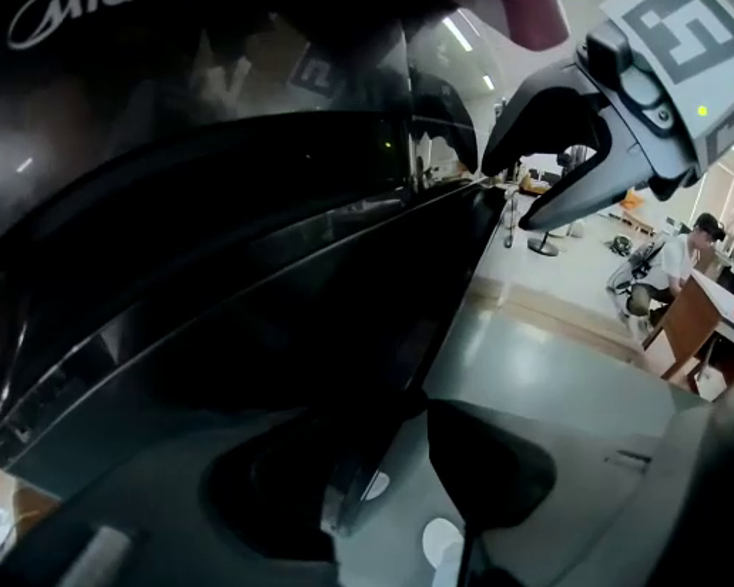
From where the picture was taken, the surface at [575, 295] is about 4 feet away.
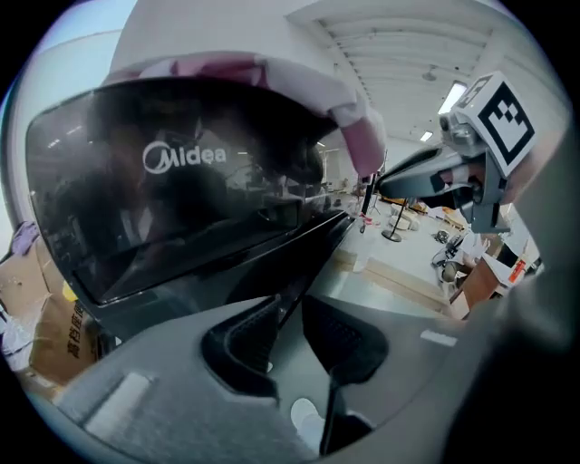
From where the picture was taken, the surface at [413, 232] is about 8 feet away.
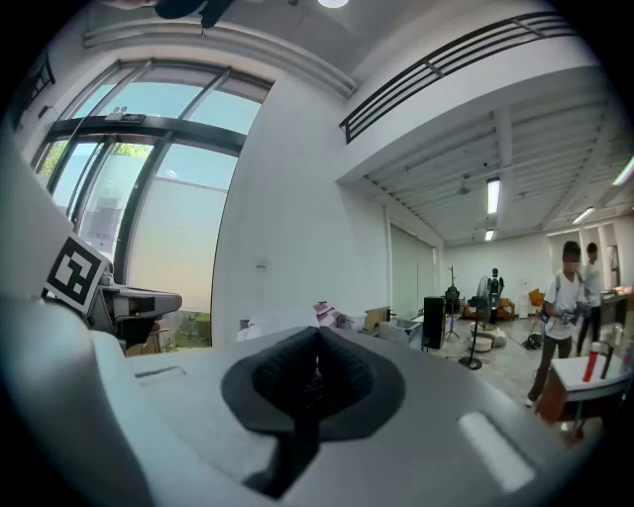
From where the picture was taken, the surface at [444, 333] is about 8 feet away.
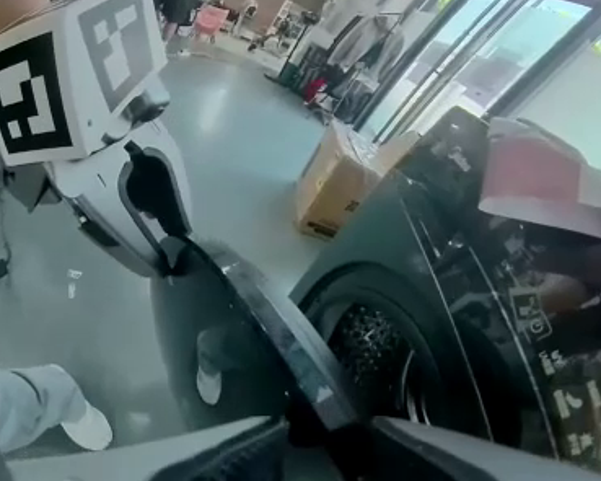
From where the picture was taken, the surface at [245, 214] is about 4 feet away.
